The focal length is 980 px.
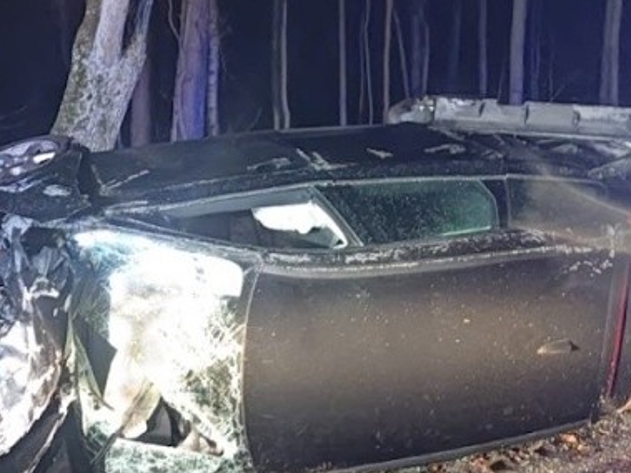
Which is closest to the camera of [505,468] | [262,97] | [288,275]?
[288,275]

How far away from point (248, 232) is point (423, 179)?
950 millimetres

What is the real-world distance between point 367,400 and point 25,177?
1.86 m

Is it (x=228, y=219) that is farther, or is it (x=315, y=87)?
(x=315, y=87)

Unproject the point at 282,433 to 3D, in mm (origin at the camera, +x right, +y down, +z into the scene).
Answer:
(-136, 798, 3942)

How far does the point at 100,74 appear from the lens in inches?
281

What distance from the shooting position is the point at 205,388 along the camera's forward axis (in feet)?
12.7

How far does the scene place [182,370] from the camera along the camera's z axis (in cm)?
387

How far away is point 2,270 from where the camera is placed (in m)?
4.01

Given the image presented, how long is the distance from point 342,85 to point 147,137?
1027 centimetres

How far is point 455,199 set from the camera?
4.75 meters

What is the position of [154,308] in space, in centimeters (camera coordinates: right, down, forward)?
(-64, 29, 387)

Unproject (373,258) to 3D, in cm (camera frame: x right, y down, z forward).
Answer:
(23, 9, 401)

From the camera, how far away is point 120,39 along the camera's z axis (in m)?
7.20

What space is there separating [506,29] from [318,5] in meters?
6.22

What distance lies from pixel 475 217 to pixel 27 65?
80.3 ft

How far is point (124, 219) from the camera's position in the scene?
3.90 meters

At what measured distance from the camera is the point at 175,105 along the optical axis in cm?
1385

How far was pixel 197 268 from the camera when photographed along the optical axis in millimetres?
3822

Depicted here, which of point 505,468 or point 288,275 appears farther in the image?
point 505,468

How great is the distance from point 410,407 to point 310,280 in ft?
2.32

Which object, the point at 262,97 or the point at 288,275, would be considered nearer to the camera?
the point at 288,275

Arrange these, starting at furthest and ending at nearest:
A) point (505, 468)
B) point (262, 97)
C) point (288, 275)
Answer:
point (262, 97) > point (505, 468) > point (288, 275)
